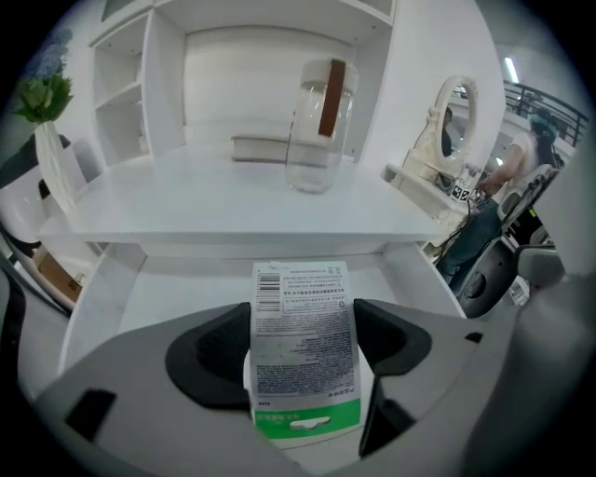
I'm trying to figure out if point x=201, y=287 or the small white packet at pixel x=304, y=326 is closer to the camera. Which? small white packet at pixel x=304, y=326
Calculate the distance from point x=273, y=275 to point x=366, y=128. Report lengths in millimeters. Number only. 522
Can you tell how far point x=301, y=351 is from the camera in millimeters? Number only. 82
